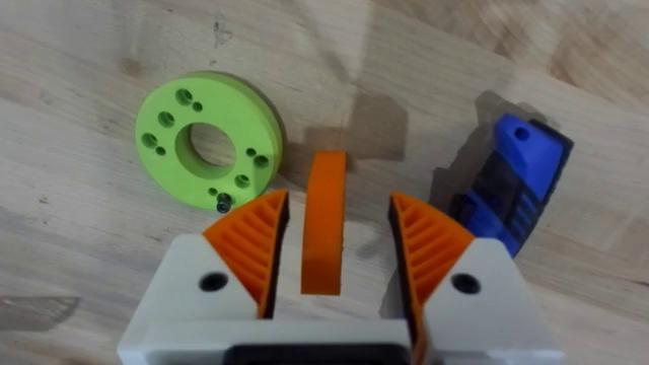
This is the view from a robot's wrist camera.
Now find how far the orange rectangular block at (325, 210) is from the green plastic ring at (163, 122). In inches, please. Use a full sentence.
distance from the green plastic ring at (163, 122) to the orange rectangular block at (325, 210) is roughly 4.6 in
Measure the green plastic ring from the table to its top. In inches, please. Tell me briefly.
The green plastic ring rises 0.8 in from the table.
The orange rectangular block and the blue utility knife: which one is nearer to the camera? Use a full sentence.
Comparing the orange rectangular block and the blue utility knife, the smaller distance from the camera belongs to the orange rectangular block.
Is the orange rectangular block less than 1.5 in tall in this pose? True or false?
false
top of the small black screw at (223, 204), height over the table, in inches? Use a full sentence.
The top of the small black screw at (223, 204) is 1.1 in above the table.
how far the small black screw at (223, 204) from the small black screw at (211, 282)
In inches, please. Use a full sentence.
The distance from the small black screw at (223, 204) to the small black screw at (211, 282) is 5.9 in.
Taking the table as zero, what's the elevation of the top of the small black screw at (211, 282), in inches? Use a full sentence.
Measured up from the table, the highest point of the small black screw at (211, 282) is at 6.2 in.
